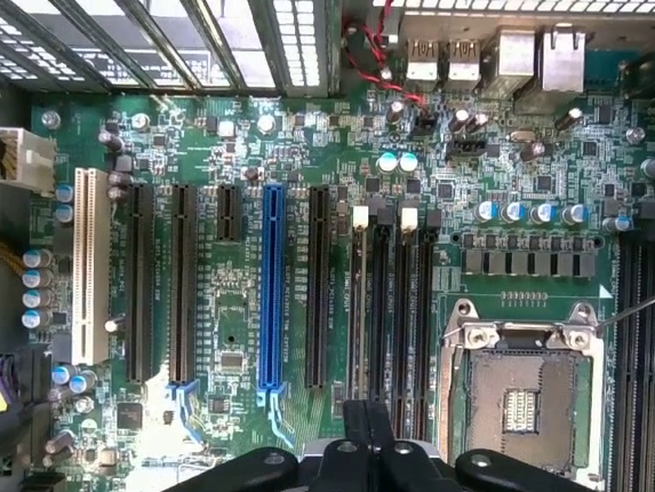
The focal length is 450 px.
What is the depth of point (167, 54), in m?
0.171
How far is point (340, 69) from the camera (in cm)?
20.0
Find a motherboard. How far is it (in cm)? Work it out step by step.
Pixel: (264, 262)
Edge pixels: (30, 313), (618, 273)
Size in pixels = sqrt((618 - 30)**2 + (313 - 273)**2) = 589 px
Physical size ~ 27.0 cm
Distance from the camera = focal length * physical size / size in pixels = 450 * 27.0 / 589 = 20.6 cm
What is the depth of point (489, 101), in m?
0.206
